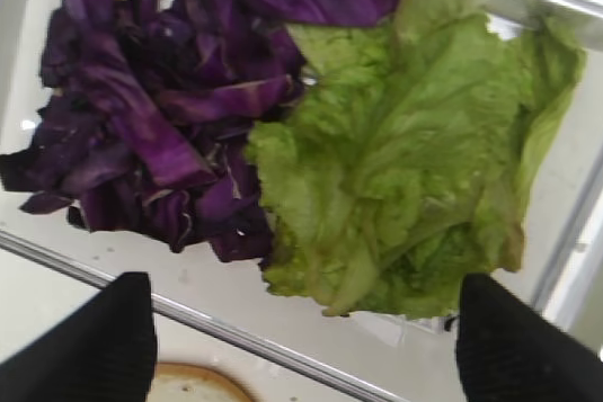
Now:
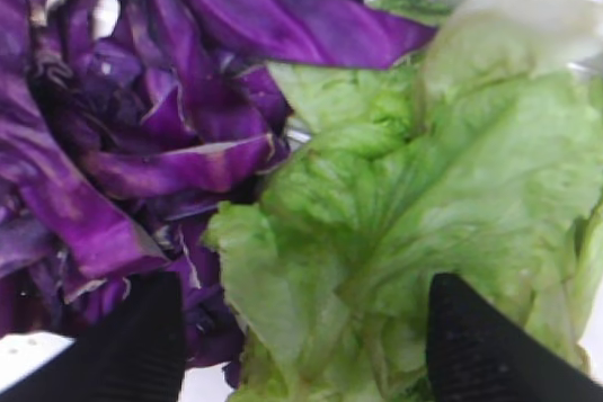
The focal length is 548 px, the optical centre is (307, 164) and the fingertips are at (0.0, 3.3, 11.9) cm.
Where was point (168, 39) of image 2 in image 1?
[215, 6]
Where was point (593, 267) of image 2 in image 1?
[527, 169]
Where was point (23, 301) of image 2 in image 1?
[110, 207]
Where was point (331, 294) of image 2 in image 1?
[337, 190]
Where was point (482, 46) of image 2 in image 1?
[431, 3]
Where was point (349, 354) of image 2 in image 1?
[351, 237]
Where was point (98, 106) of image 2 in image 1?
[163, 59]
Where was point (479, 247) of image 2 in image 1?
[439, 149]
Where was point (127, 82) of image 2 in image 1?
[184, 42]
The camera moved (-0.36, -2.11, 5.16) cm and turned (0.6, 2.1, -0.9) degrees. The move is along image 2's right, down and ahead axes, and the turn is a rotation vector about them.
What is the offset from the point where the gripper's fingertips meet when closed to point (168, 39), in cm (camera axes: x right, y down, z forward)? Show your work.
Match in image 1: (215, 6)
Lens distortion: small
Corrected for the turn = (215, 6) rotated by (-0.6, -2.1, 0.9) degrees = (197, 10)
Shift in x = 197 - 168 = 29 px
Pixels from centre = 197 - 307 = -110 px
Depth = (focal length × move right - pixels from centre × move ahead) / shift = (548 × (-0.36) - (-110) × 5.16) / 29 = (-197.28 - (-567.6)) / 29 = 370.32 / 29 = 12.8 cm
Right of the camera = (x - centre x) × depth / focal length = (168 - 307) × 12.8 / 548 = -3.2 cm
Down from the camera = (y - centre y) × depth / focal length = (39 - 164) × 12.8 / 548 = -2.9 cm
Offset = (right, down, depth) - fingertips = (-3.2, -2.9, 12.8) - (0.0, 3.3, 11.9) = (-3.2, -6.2, 0.9) cm
Between the fingers? no
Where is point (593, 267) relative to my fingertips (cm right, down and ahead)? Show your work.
Match in image 1: (527, 169)
Lens distortion: small
Corrected for the turn = (527, 169) rotated by (-0.6, -2.1, 0.9) degrees = (504, 178)
Shift in x = 504 - 593 = -89 px
Pixels from centre = 504 - 307 = 197 px
Depth = (focal length × move right - pixels from centre × move ahead) / shift = (548 × (-0.36) - 197 × 5.16) / (-89) = (-197.28 - 1016.52) / (-89) = -1213.8 / (-89) = 13.6 cm
Right of the camera = (x - centre x) × depth / focal length = (593 - 307) × 13.6 / 548 = 7.1 cm
Down from the camera = (y - centre y) × depth / focal length = (267 - 164) × 13.6 / 548 = 2.6 cm
Offset = (right, down, depth) - fingertips = (7.1, 2.6, 13.6) - (0.0, 3.3, 11.9) = (7.1, -0.7, 1.7) cm
Between the fingers? no
